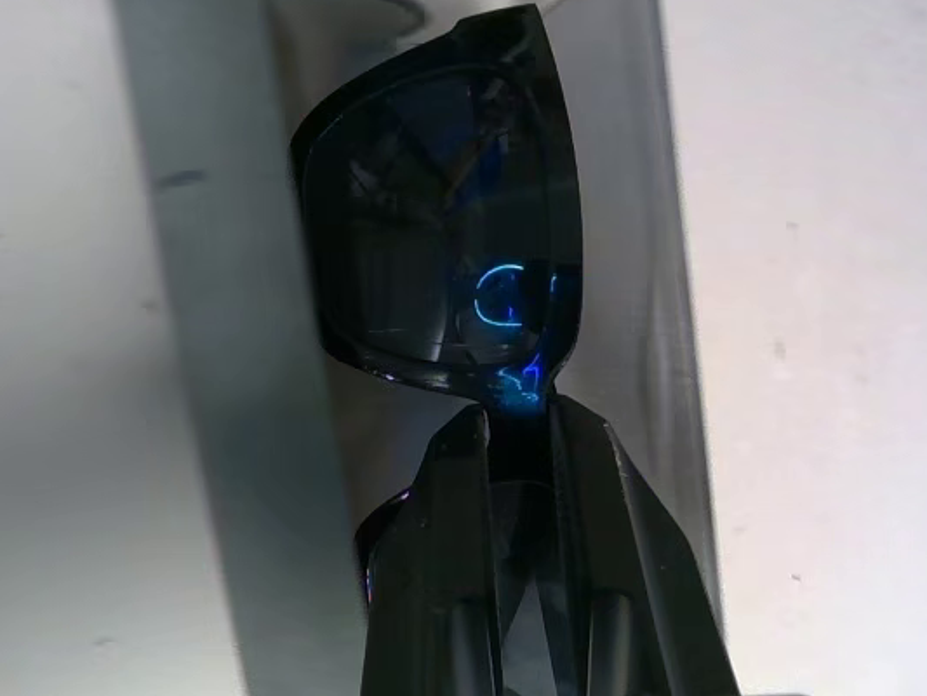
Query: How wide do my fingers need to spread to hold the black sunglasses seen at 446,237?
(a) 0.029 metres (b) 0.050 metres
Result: b
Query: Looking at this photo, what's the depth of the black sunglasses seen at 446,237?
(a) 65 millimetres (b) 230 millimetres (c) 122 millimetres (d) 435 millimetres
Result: c
